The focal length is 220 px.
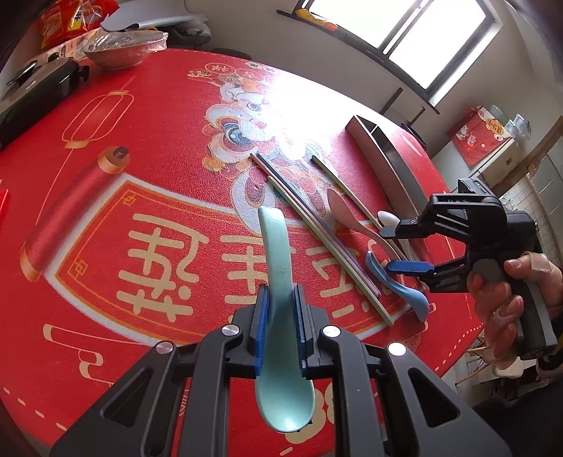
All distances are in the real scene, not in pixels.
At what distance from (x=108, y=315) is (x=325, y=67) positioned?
1.519 metres

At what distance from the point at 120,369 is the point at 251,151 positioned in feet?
0.894

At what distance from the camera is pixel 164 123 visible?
23.0 centimetres

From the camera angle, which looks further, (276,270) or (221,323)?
(221,323)

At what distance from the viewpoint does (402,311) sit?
9.20 inches

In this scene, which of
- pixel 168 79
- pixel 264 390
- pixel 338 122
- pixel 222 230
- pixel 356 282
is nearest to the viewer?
pixel 264 390

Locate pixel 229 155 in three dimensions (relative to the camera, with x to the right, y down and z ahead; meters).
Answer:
(-0.060, -0.094, 0.244)

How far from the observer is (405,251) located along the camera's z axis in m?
0.285

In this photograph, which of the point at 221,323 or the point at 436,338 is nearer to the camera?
the point at 221,323

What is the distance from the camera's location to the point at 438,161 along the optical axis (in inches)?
62.78

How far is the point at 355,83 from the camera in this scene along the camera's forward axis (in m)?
1.161

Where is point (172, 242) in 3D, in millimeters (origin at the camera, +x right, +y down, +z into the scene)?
(-90, 7, 168)

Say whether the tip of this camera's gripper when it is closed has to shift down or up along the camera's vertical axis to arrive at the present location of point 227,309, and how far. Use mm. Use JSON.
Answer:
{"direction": "down", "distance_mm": 25}

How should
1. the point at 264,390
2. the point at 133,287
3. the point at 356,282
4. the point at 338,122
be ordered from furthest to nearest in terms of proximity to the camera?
the point at 338,122, the point at 356,282, the point at 133,287, the point at 264,390

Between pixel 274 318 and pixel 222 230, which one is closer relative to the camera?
pixel 274 318

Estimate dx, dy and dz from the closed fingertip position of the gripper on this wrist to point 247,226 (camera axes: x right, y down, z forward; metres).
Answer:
(-0.031, -0.042, 0.075)

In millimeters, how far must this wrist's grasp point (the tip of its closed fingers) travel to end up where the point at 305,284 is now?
76

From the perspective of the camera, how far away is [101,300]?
0.119 m

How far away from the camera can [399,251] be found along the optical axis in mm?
280

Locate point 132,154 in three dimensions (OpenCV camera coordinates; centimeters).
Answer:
(-16.5, -8.9, 19.0)

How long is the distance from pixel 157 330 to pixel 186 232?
0.088 metres

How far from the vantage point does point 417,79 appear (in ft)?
3.972

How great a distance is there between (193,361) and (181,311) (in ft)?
0.291

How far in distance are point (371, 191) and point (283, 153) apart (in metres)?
0.160

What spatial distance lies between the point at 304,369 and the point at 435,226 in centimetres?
18.6

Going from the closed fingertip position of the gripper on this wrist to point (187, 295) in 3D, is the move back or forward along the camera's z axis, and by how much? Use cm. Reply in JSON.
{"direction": "forward", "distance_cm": 2.2}

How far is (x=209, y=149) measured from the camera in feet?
0.778
